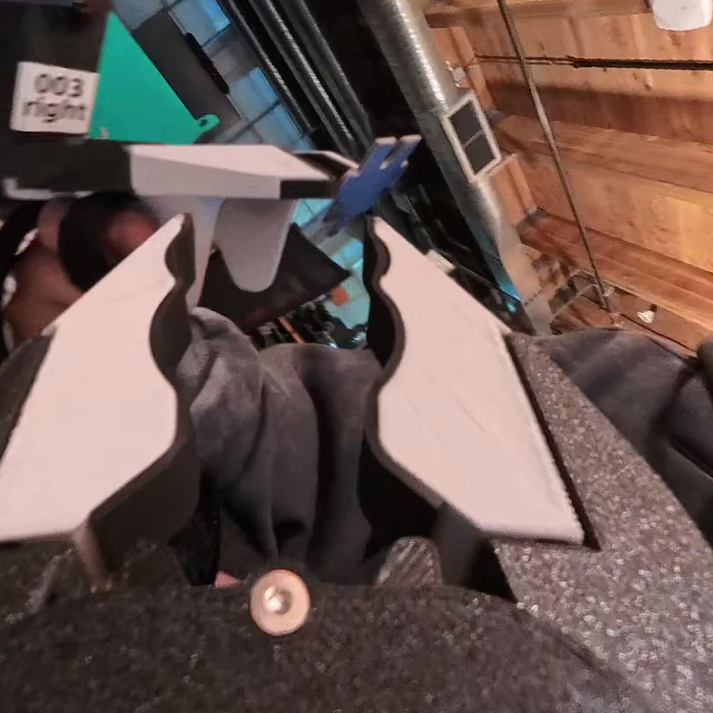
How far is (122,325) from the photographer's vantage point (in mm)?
88

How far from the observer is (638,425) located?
40.0 centimetres

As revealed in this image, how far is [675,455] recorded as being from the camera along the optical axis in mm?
384

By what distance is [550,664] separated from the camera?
2.21 inches

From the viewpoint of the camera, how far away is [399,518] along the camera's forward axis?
80mm

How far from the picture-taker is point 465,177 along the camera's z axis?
4210mm

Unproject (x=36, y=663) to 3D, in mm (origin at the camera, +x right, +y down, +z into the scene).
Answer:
(-30, 27, 49)

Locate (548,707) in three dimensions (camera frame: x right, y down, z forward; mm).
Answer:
(16, 29, 54)

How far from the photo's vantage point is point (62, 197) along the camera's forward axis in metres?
0.183

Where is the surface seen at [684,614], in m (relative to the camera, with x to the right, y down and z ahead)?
(0.033, 0.025, 0.066)

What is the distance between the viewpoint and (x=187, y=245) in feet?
0.377

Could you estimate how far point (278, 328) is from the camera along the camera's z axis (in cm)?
371.5
